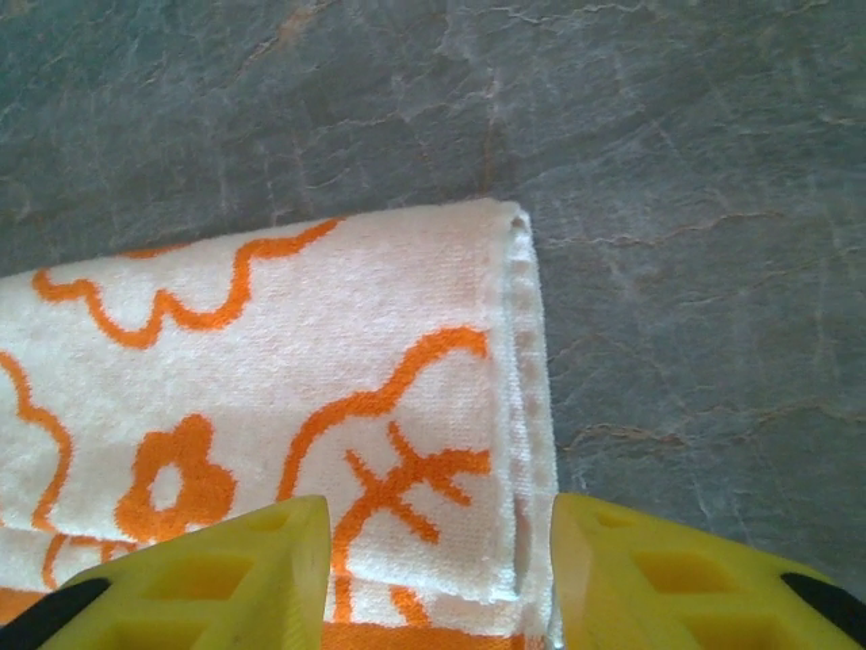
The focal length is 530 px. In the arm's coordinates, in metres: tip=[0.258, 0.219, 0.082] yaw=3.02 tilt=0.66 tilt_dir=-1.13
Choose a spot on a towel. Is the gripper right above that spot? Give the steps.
Towel: at (271, 352)
Spot straight below the gripper: (505, 474)
Offset right in the image: about -0.074 m
Offset up in the image: about 0.031 m
Image right, in the arm's axes = (cos(yaw), sin(yaw)) = (cos(3.02), sin(3.02)) = (-0.993, 0.121)
Image up, in the arm's axes = (-sin(yaw), cos(yaw)) = (-0.121, -0.993)
Move = offset right * image right + offset up * image up = -0.074 * (-0.993, 0.121) + 0.031 * (-0.121, -0.993) = (0.070, -0.040) m
New position = tip + move = (0.258, 0.219) + (0.070, -0.040) = (0.328, 0.179) m
Length of the move = sqrt(0.070^2 + (-0.040)^2) = 0.081 m
Lined up (within 0.02 m)? 0.081 >= 0.02, so no
